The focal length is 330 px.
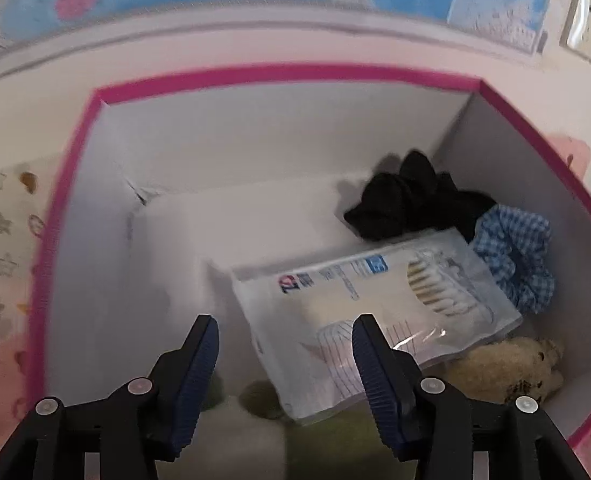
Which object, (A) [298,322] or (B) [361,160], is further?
(B) [361,160]

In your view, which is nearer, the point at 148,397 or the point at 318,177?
the point at 148,397

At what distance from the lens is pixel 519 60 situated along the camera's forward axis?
9.72 inches

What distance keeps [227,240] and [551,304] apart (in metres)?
0.25

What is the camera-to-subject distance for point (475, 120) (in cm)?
24.0

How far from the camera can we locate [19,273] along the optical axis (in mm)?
199

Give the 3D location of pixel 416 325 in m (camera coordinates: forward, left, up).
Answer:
(0.158, -0.062, -0.044)

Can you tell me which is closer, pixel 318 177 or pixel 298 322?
pixel 298 322

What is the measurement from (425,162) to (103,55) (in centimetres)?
25.1

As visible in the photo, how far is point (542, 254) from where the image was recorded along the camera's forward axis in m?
0.18

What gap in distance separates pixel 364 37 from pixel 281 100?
0.09 m

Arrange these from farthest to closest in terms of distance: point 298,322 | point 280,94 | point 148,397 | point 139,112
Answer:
1. point 280,94
2. point 139,112
3. point 298,322
4. point 148,397

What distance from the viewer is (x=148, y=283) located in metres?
0.20

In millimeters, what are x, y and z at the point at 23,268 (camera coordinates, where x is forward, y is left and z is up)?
(202, 220, -24)

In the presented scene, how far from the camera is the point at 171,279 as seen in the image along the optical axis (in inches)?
8.07

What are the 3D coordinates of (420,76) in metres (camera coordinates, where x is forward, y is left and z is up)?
(0.213, -0.093, 0.121)

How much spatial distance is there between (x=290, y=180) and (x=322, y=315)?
137 mm

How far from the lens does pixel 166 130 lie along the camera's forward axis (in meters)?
0.20

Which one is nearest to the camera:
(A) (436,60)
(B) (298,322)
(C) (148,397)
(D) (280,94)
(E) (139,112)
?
(C) (148,397)

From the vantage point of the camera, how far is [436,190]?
0.23 meters

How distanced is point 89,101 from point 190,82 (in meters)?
0.06

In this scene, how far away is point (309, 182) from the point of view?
270mm

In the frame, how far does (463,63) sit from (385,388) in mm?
291
